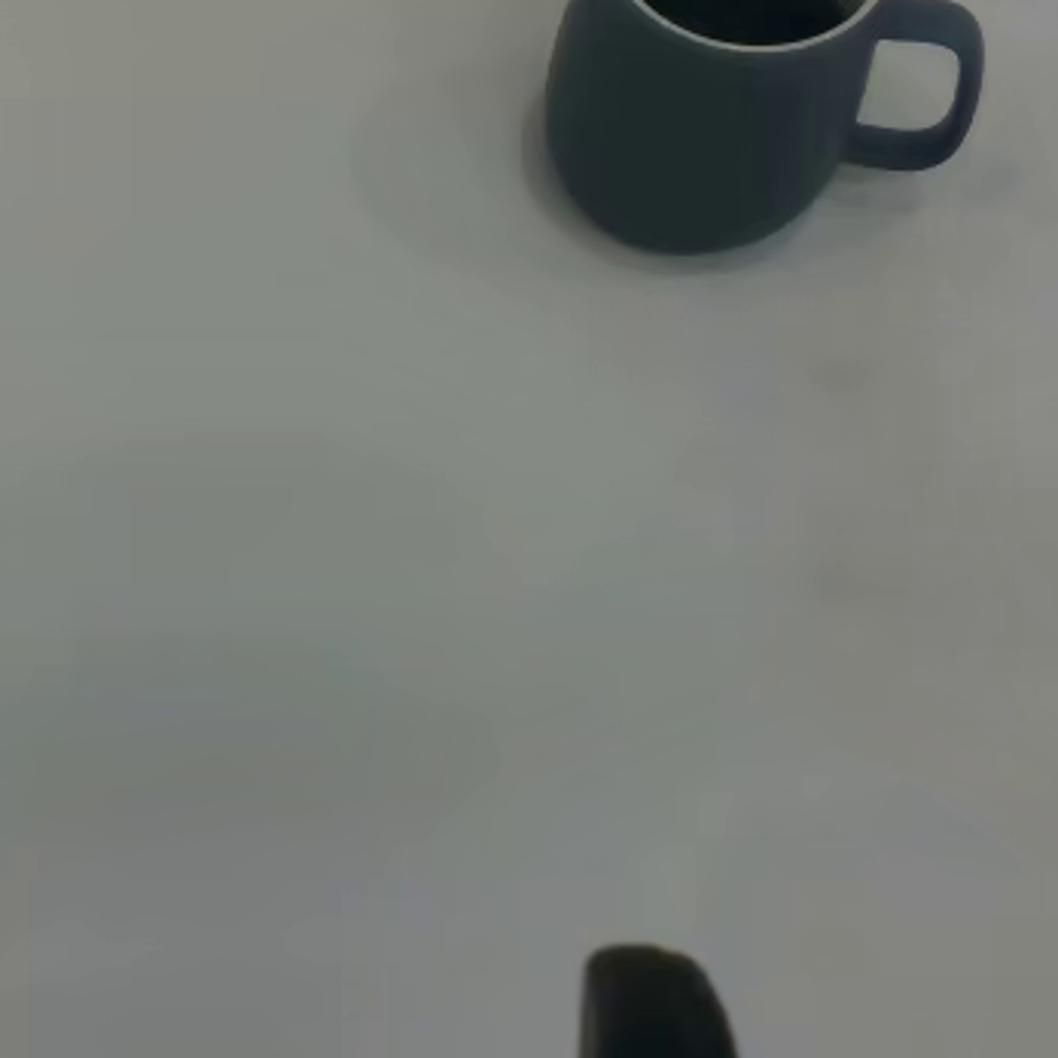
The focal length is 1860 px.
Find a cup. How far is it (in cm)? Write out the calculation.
Pixel: (705, 117)
Opposite edges: (547, 79), (983, 79)
Size in the image = 983 - 547 = 436 px
True size ~ 13.3 cm
Depth = focal length * true size / size in the image = 1860 * 13.3 / 436 = 56.7 cm
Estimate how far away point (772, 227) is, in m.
0.579
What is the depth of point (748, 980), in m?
0.489
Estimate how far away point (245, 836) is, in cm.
50.1
